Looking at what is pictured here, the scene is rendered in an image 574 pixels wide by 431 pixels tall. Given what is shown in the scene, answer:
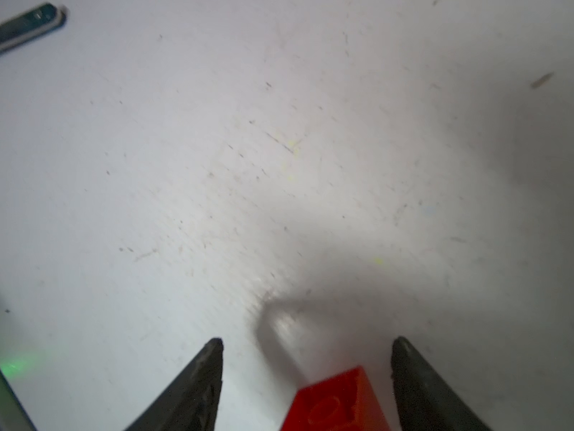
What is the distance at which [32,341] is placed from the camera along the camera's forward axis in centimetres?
16.1

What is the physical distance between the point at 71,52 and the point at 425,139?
216 mm

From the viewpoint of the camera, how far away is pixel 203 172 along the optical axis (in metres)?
0.126

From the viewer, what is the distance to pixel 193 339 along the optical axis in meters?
0.124

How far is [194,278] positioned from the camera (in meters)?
0.125

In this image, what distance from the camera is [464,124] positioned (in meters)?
0.089

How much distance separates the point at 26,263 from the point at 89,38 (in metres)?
0.136

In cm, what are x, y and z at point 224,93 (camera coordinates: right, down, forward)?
(-3.1, -5.7, 12.5)

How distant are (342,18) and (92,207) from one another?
16.4cm

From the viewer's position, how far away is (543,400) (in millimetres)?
78

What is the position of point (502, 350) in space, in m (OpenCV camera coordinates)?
(0.079, 0.046, 0.082)

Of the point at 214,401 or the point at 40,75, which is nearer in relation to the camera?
the point at 214,401

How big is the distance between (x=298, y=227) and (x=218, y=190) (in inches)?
1.75

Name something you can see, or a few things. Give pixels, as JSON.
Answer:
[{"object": "red brick", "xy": [338, 403]}]

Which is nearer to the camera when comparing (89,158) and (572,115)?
(572,115)

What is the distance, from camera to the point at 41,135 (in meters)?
0.169

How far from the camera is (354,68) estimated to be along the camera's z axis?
104 millimetres
